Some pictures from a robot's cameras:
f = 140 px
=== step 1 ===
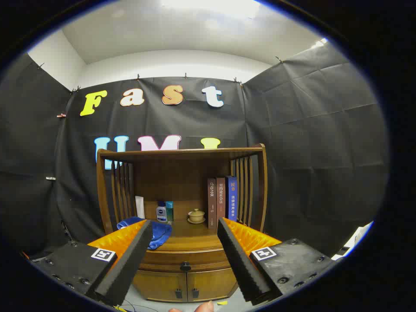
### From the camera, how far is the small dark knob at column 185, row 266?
34.3 cm

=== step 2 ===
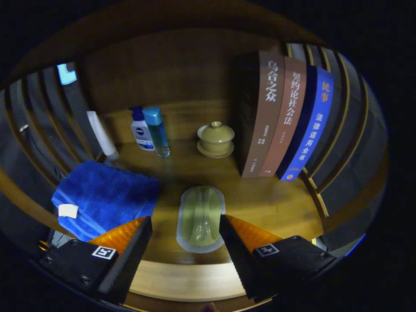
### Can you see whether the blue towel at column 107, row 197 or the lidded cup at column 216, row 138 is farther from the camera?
The lidded cup

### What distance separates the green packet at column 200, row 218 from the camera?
16.5 cm

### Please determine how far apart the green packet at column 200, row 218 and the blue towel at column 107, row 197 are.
14.8 cm

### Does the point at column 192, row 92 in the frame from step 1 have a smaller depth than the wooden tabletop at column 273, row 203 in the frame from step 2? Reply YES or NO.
NO

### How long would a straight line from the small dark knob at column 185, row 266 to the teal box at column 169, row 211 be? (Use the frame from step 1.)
33.1 cm

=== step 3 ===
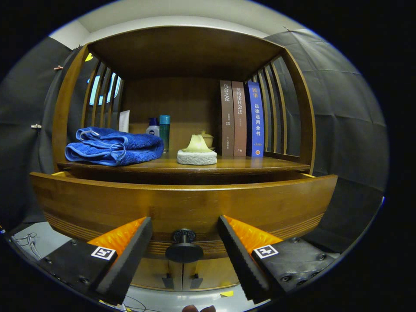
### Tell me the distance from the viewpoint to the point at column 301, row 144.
27.8 cm

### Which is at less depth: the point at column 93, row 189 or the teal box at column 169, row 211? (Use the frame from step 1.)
The teal box at column 169, row 211

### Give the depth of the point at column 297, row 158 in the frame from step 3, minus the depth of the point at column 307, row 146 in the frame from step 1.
-52.3 cm

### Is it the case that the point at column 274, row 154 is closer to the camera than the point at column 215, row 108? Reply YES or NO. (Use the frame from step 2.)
YES

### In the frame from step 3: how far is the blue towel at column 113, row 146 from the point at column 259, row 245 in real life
25.6 cm

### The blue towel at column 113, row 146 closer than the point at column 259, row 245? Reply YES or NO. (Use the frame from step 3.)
NO

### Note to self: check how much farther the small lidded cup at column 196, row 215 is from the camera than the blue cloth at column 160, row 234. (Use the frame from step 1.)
20.5 cm

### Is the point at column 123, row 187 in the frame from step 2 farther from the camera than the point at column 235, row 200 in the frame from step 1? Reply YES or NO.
NO

